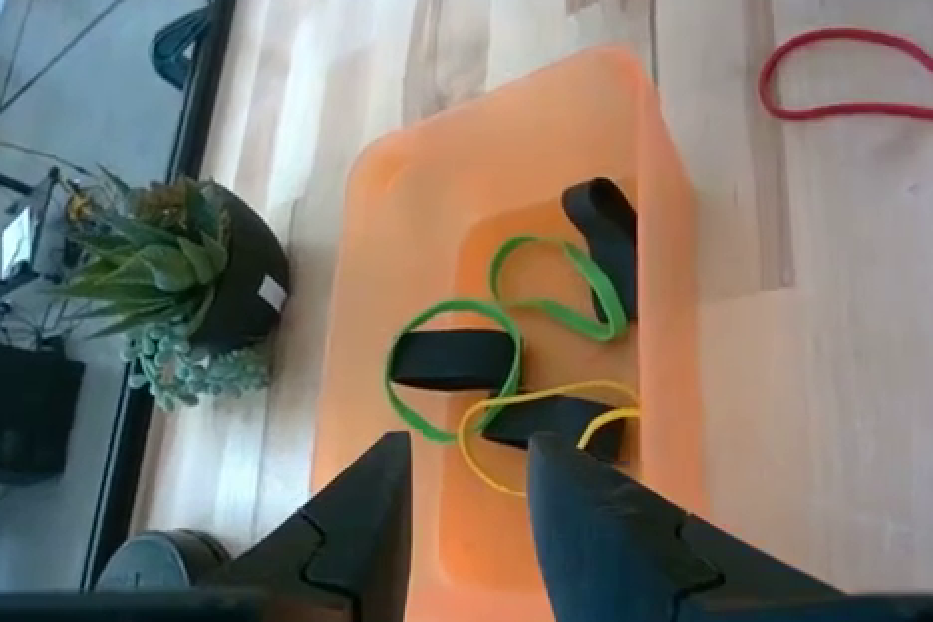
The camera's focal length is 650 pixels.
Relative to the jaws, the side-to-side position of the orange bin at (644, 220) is 0.054 metres right.
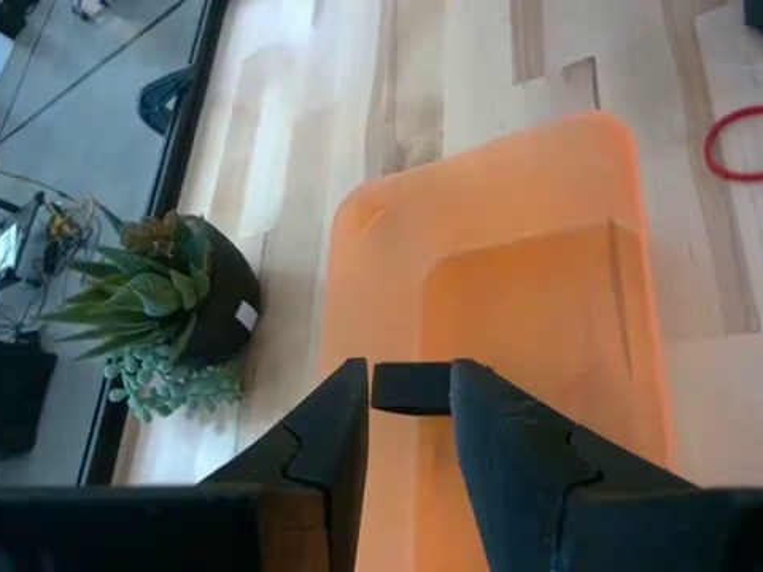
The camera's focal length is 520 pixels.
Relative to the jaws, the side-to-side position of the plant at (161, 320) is 0.121 metres left.
